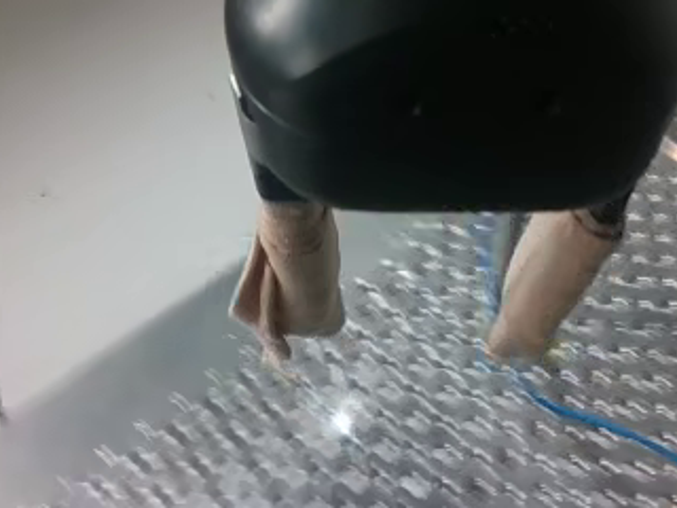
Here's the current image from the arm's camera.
Along the camera's viewing axis, the spot at column 341, row 398 is 0.312 metres out.
Along the camera's viewing axis, the spot at column 172, row 77 is 0.460 metres out.
Along the camera's viewing axis, the spot at column 81, row 87 is 0.463 metres out.
Along the camera's viewing axis, the spot at column 223, row 432 is 0.310 metres out.
Along the camera's viewing axis, the spot at column 307, row 462 is 0.297 metres out.
